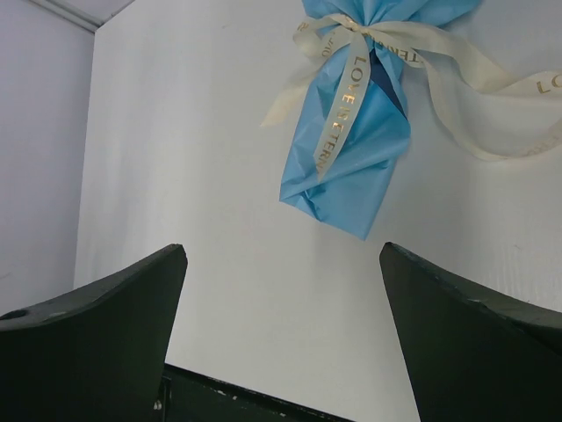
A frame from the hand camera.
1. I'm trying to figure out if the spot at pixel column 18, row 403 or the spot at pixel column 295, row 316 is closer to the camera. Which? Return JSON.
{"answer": "spot at pixel column 18, row 403"}
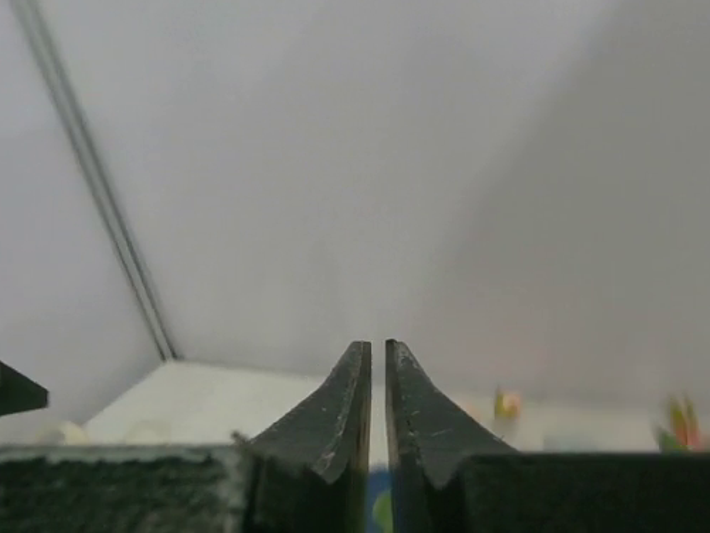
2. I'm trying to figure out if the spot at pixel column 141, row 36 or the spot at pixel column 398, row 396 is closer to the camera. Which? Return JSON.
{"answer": "spot at pixel column 398, row 396"}
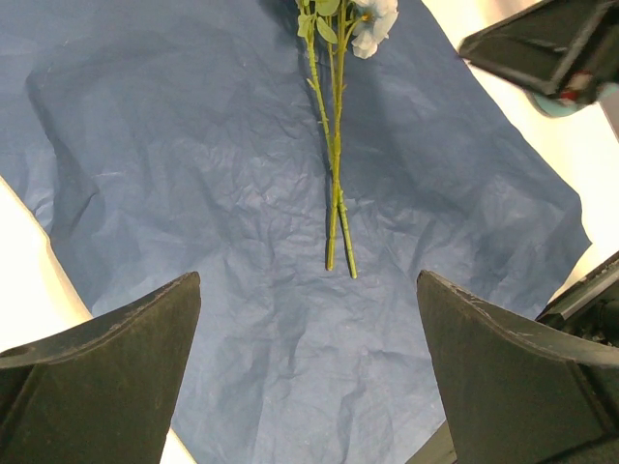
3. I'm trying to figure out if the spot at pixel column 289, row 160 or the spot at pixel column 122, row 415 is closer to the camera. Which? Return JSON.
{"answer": "spot at pixel column 122, row 415"}
